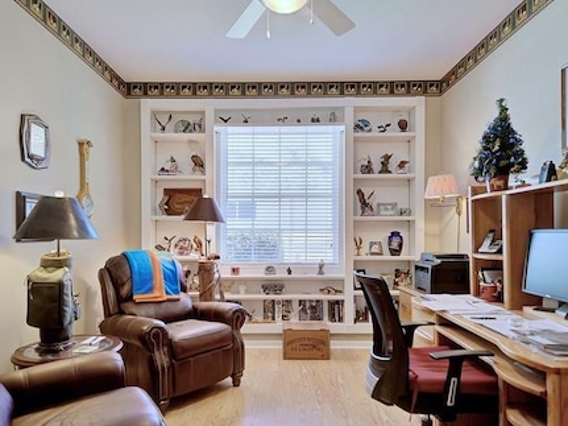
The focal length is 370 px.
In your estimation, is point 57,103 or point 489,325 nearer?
point 489,325

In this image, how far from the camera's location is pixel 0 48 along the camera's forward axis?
2.16m

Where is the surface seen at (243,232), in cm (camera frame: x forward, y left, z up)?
(403, 45, -22)

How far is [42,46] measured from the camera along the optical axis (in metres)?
2.57

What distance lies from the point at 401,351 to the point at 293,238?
8.19 ft

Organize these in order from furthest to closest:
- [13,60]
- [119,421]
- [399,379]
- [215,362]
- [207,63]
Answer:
[207,63], [215,362], [13,60], [399,379], [119,421]

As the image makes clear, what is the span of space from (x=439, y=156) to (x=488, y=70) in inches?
39.8

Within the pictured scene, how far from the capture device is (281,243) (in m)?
4.04

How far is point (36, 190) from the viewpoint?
246 centimetres

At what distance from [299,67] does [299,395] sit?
2.91 m

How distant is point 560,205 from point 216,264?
2.63 meters

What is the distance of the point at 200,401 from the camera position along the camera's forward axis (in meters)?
2.61

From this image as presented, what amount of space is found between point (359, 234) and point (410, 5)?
7.11 feet

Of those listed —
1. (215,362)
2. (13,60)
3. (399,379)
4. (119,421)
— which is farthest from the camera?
(215,362)

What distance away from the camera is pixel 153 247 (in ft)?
12.9

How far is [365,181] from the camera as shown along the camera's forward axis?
4.10 meters

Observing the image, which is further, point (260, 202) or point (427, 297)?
point (260, 202)

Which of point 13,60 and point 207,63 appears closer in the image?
point 13,60

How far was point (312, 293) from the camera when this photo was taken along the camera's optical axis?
13.1 ft

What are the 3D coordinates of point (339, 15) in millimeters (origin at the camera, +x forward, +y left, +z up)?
(2169, -309, 1104)

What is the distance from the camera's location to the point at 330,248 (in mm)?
4036

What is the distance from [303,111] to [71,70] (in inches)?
86.6

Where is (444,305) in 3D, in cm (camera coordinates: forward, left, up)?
(223, -96, -56)
